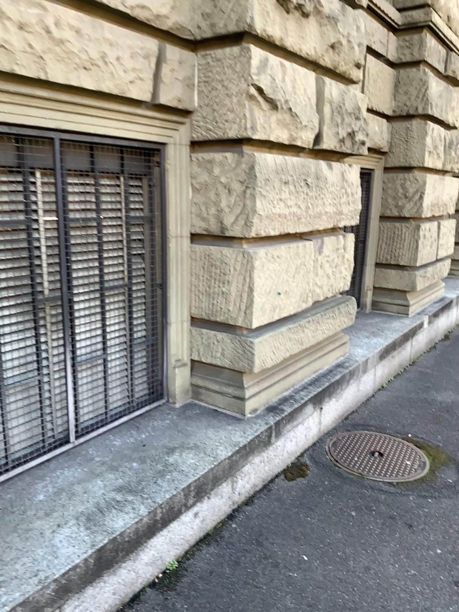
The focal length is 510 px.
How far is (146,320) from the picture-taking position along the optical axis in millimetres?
2953

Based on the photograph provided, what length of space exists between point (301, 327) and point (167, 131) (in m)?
1.49

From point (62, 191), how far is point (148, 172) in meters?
0.53

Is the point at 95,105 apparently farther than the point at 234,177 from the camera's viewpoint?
No

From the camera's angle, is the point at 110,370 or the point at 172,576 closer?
the point at 172,576

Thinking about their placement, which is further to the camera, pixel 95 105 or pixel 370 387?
pixel 370 387

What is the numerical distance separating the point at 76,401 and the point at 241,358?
0.92 m

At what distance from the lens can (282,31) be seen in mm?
2863

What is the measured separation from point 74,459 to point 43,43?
72.1 inches

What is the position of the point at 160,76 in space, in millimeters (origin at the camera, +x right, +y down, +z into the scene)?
(-344, -1121, 2551)

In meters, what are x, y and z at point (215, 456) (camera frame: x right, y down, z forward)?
(-0.07, 0.78, 2.53)

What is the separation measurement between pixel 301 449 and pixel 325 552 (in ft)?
3.05

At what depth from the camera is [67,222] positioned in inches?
98.6

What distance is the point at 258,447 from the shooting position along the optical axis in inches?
113

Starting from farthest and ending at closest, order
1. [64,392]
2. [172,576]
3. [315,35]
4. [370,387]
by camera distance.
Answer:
1. [370,387]
2. [315,35]
3. [64,392]
4. [172,576]

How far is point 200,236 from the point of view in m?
2.87

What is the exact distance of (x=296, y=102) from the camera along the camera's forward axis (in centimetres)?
297

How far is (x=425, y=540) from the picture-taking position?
2459 mm

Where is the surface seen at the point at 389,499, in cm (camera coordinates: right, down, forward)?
(88, 110, 278)

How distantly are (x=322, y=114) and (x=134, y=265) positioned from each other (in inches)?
61.8

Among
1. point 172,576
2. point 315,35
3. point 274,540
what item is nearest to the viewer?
point 172,576

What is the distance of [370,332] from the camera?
4.81m

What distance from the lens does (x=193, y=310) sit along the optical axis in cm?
299
